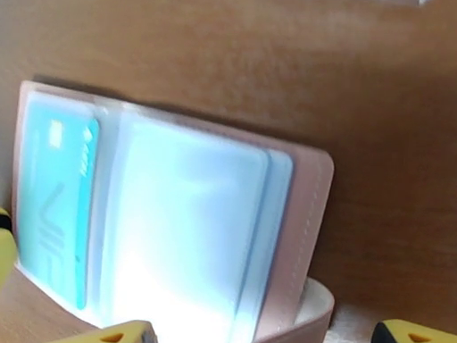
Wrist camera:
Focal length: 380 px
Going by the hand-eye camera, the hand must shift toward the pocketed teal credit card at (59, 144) up.
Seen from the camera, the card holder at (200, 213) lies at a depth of thirteen centimetres.
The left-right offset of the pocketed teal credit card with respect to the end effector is ten centimetres to the left.
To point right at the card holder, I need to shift three centimetres to the left and zero centimetres up.
